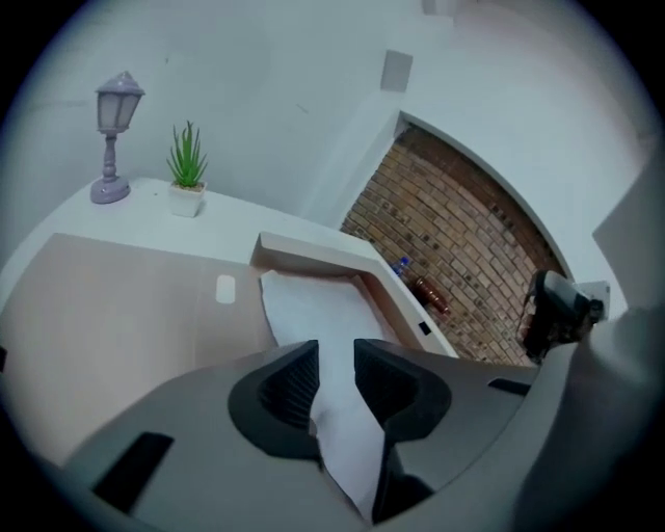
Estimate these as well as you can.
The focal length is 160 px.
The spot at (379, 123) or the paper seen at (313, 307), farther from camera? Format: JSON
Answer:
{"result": "spot at (379, 123)"}
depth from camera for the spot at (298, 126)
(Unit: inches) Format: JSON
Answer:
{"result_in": 19}
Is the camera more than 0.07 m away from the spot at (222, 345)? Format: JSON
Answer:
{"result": true}
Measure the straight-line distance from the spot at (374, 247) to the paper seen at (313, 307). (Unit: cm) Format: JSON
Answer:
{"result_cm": 84}
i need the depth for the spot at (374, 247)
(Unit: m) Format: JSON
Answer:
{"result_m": 0.97}
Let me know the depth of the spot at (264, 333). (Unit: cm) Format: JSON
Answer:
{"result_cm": 14}
